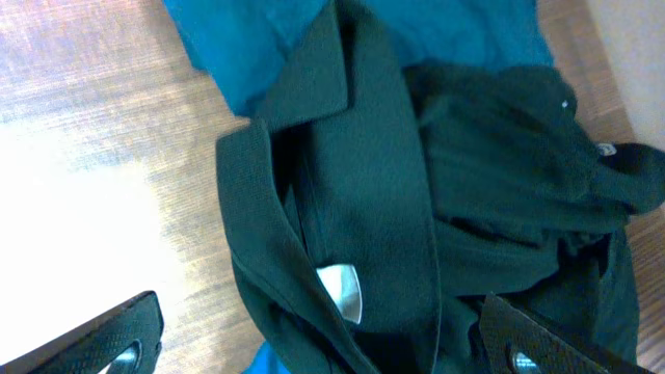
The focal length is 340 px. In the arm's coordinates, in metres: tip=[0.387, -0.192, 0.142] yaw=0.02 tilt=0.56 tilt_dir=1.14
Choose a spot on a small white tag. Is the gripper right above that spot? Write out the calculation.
Small white tag: pixel (338, 275)
Where the gripper would land: (301, 279)
Gap right in the image ≈ 0.023 m
Gap up in the image ≈ -0.004 m
Image right, in the arm's axes = (cos(yaw), sin(yaw)) = (cos(0.02), sin(0.02)) = (1.000, 0.020)
Image up, in the arm's axes = (-sin(yaw), cos(yaw)) = (-0.020, 1.000)
Move = gap right × image right + gap up × image up = 0.023 × (1.000, 0.020) + (-0.004) × (-0.020, 1.000) = (0.023, -0.004) m
New position = tip + move = (0.387, -0.192) + (0.023, -0.004) = (0.410, -0.196) m
Length of the move = √(0.023² + (-0.004)²) = 0.023 m
Lined up (within 0.02 m)? 0.023 ≥ 0.02, so no
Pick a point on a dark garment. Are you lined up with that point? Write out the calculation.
Dark garment: pixel (423, 175)
Where the gripper would land: (301, 279)
Gap right in the image ≈ 0.059 m
Gap up in the image ≈ 0.045 m
Image right, in the arm's axes = (cos(yaw), sin(yaw)) = (cos(0.02), sin(0.02)) = (1.000, 0.020)
Image up, in the arm's axes = (-sin(yaw), cos(yaw)) = (-0.020, 1.000)
Move = gap right × image right + gap up × image up = 0.059 × (1.000, 0.020) + 0.045 × (-0.020, 1.000) = (0.058, 0.046) m
New position = tip + move = (0.387, -0.192) + (0.058, 0.046) = (0.445, -0.146) m
Length of the move = √(0.058² + 0.046²) = 0.074 m
Lined up (within 0.02 m)? 0.074 ≥ 0.02, so no
